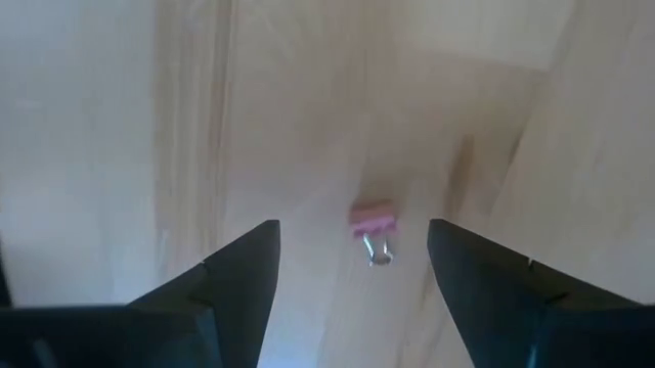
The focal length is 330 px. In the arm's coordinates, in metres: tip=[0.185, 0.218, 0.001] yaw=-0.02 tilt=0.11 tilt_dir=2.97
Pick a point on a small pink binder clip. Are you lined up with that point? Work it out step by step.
Small pink binder clip: pixel (370, 222)
Spot straight below the gripper: (360, 230)
Error right in the picture ≈ 0.004 m
Error up in the picture ≈ 0.003 m
Picture right, in the arm's axes = (cos(yaw), sin(yaw)) = (cos(-0.02), sin(-0.02)) = (1.000, -0.020)
Picture up, in the arm's axes = (-sin(yaw), cos(yaw)) = (0.020, 1.000)
Move = error right × picture right + error up × picture up = 0.004 × (1.000, -0.020) + 0.003 × (0.020, 1.000) = (0.004, 0.003) m
New position = tip + move = (0.185, 0.218) + (0.004, 0.003) = (0.189, 0.221) m
Length of the move = √(0.004² + 0.003²) = 0.005 m
Lined up (within 0.02 m)? 0.005 < 0.02, so yes
